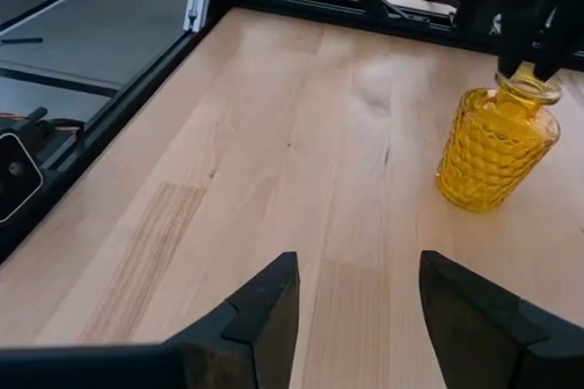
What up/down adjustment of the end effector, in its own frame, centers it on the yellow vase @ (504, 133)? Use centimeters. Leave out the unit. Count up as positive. +1.5
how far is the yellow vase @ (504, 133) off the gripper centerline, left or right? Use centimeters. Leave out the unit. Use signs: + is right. +11.3
